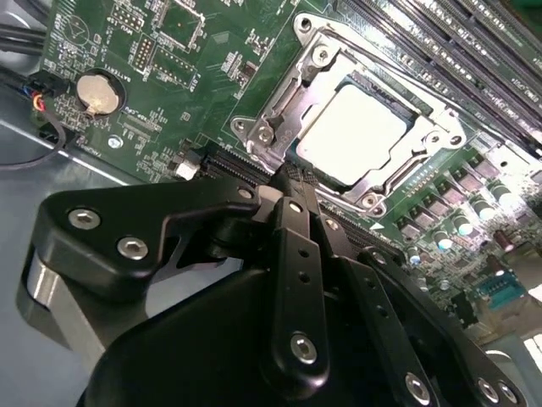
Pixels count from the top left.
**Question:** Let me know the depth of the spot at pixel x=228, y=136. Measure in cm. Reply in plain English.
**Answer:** From the viewpoint of this photo, the spot at pixel x=228, y=136 is 17.6 cm away.

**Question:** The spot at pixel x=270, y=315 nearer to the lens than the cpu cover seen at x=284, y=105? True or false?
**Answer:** true

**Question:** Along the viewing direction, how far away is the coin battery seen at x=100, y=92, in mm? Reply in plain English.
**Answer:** The range from the camera to the coin battery seen at x=100, y=92 is 160 mm.

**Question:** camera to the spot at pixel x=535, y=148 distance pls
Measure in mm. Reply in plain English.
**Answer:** From the lens, the spot at pixel x=535, y=148 is about 162 mm away.

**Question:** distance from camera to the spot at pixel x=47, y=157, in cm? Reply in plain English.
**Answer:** The estimated depth of the spot at pixel x=47, y=157 from the camera is 16.3 cm.

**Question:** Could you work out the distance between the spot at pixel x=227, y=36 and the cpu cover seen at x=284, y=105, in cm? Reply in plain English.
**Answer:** The actual distance between the spot at pixel x=227, y=36 and the cpu cover seen at x=284, y=105 is close to 3.9 cm.

